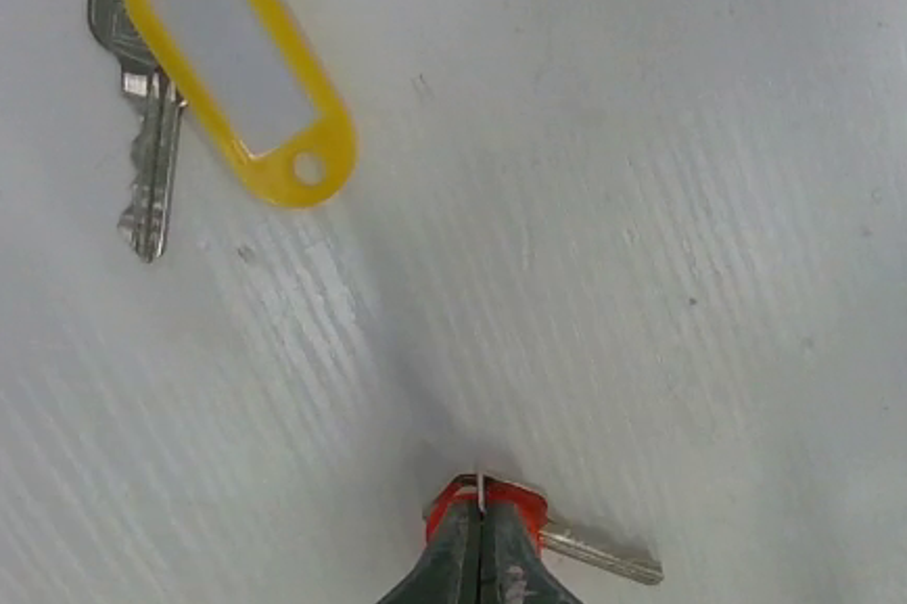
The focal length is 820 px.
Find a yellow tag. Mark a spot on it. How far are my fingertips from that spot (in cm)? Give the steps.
Where the fingertips would meet: pixel (480, 519), depth ≈ 14.9 cm
Yellow tag: pixel (203, 9), depth ≈ 13.2 cm
Ahead = object depth - fingertip depth = 13.2 - 14.9 = -1.7 cm
Right of the fingertips ≈ -4.5 cm
Down from the fingertips ≈ -8.5 cm
Total distance = √(ahead² + right² + down²) = √((-1.7)² + (-4.5)² + (-8.5)²) = 9.8 cm
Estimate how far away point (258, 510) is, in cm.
16.4
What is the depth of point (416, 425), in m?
0.159
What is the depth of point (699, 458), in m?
0.164
